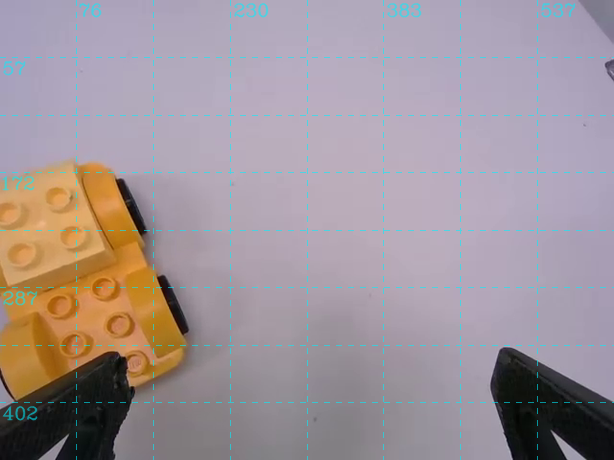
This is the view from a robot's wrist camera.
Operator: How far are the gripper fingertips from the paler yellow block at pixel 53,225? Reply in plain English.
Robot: 0.106 meters in a straight line.
